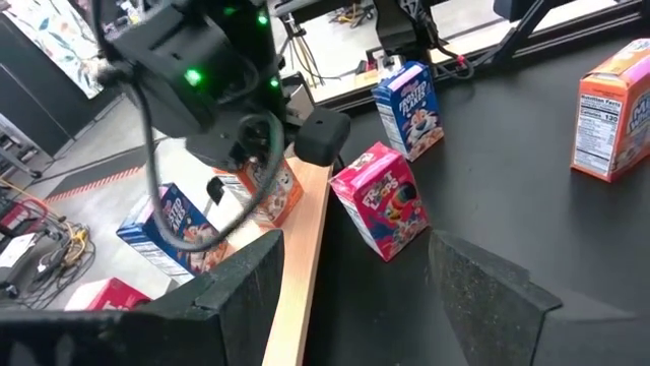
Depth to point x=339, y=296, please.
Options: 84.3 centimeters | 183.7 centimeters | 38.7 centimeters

38.7 centimeters

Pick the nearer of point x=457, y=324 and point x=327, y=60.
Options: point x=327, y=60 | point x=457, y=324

point x=457, y=324

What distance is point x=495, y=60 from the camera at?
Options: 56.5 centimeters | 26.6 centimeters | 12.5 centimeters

56.5 centimeters

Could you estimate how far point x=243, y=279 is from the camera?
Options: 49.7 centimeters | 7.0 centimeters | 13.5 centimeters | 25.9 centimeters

7.0 centimeters

